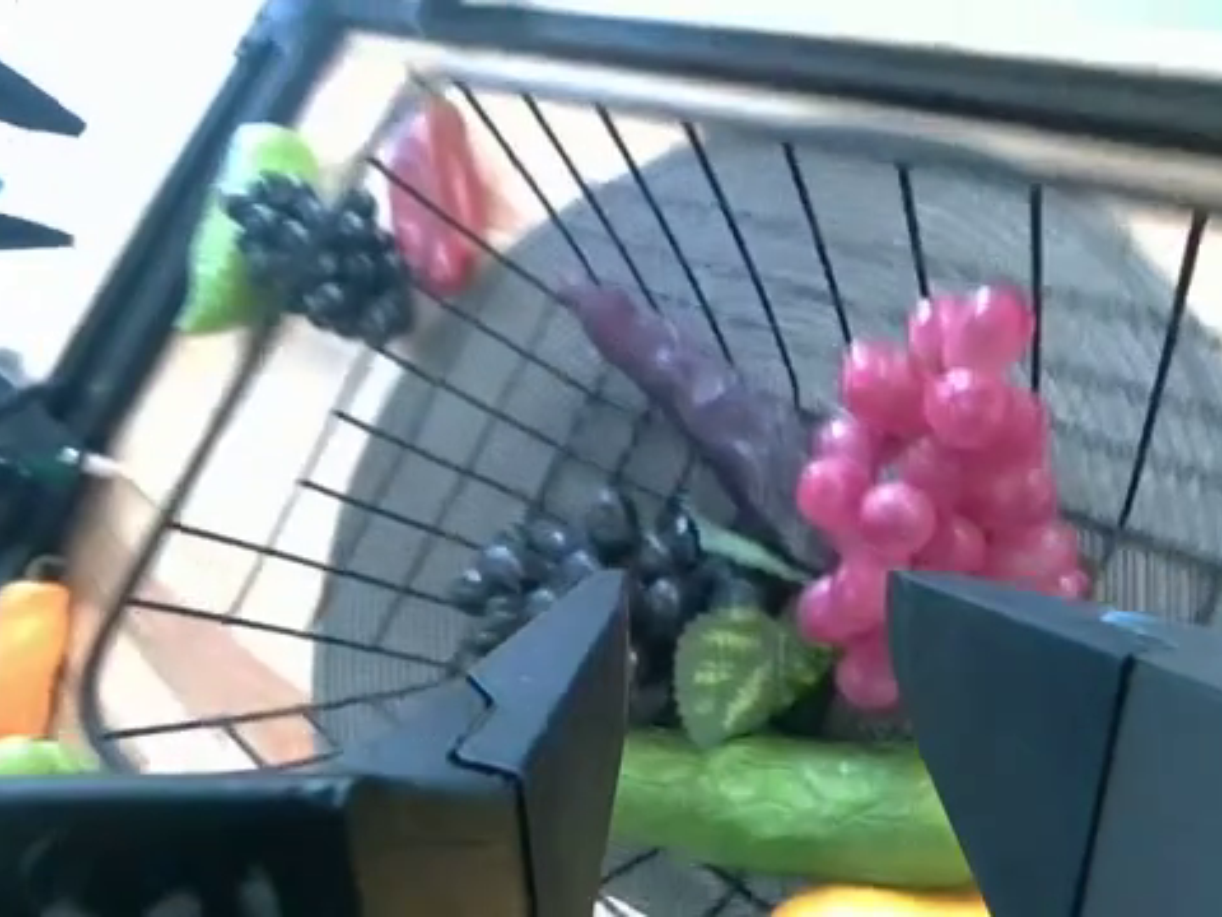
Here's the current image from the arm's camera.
[INFO] the red pepper width across (cm): 4.9
[INFO] true distance the carrot at (3,704) to the red pepper at (428,156) (cm): 36.6
[INFO] which farther the red pepper or the basket: red pepper
